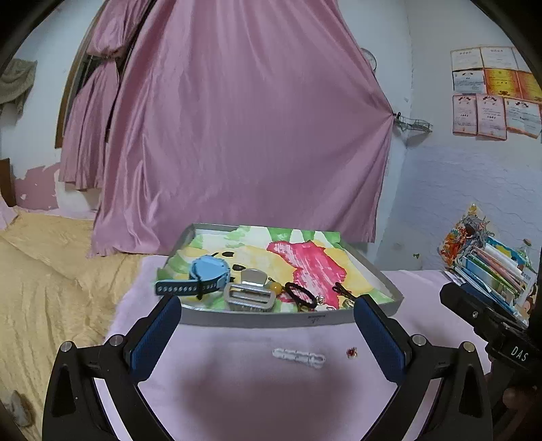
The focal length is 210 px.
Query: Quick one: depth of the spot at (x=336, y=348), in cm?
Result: 21.4 cm
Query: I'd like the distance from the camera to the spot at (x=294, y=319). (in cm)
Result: 22.6 cm
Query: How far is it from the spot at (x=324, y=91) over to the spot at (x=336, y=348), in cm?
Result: 117.1 cm
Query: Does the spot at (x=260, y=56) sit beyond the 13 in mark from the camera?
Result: yes
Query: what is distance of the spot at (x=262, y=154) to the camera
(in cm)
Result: 97.5 cm
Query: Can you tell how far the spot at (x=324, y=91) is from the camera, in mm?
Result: 903 mm
